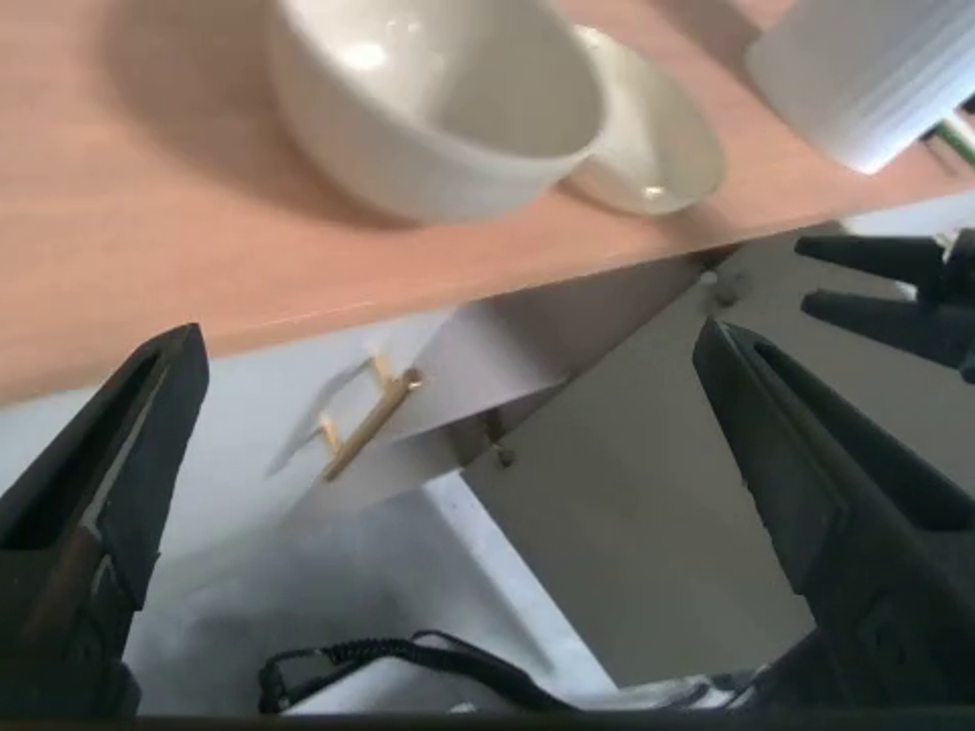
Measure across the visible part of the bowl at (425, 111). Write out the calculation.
Real span ≈ 13.5 cm
Endpoints: (281, 111), (606, 111)
Span in the image = 606 − 281 = 325 px
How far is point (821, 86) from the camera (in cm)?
52.0
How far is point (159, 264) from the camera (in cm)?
22.8
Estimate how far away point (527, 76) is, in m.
0.31
